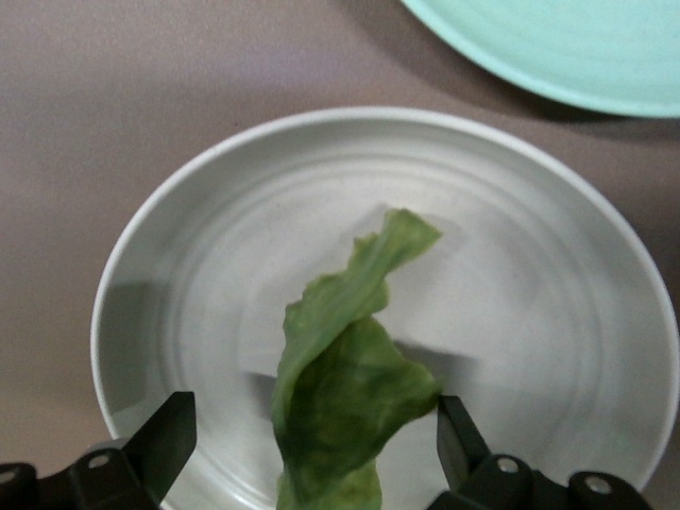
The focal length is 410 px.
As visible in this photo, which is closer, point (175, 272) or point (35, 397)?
point (175, 272)

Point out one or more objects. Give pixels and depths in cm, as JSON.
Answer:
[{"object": "lettuce", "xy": [351, 394], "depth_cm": 13.4}, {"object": "beige plate", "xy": [531, 319], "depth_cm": 14.2}]

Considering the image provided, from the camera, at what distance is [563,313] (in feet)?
0.453

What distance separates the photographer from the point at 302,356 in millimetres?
126

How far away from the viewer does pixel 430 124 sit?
0.107 m

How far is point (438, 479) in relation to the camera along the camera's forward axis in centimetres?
17.0

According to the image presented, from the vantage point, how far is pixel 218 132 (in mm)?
139

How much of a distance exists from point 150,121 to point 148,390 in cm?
10.1

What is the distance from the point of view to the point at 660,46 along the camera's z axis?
0.353ft

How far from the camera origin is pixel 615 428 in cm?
14.3

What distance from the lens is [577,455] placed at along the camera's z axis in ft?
0.498

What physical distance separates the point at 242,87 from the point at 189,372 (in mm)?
109

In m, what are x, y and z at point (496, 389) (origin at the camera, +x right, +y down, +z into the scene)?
(0.058, 0.049, 0.154)

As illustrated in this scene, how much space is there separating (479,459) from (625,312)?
6.6 cm

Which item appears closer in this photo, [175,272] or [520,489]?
[520,489]

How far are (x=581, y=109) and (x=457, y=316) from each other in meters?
0.077

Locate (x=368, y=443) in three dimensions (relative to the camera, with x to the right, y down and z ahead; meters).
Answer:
(0.008, 0.060, 0.134)

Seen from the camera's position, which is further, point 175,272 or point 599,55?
point 175,272
